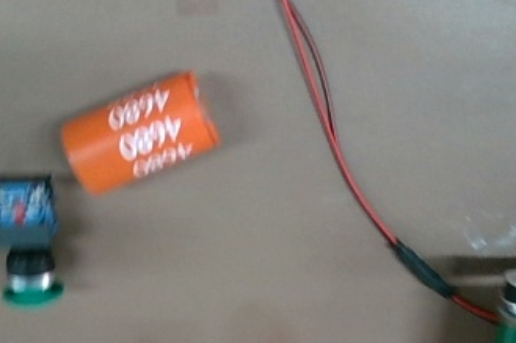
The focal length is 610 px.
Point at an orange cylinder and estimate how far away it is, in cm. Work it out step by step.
Pixel: (157, 126)
Edge pixels: (69, 163), (203, 108)
Size in the image = sqrt((203 - 69)^2 + (163 - 108)^2) = 145 px
Physical size: about 7.9 cm
Distance from the camera = focal length * physical size / size in the image = 610 * 7.9 / 145 = 33.2 cm
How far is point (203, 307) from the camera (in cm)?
41.7
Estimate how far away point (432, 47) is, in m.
0.359
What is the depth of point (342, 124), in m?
0.373
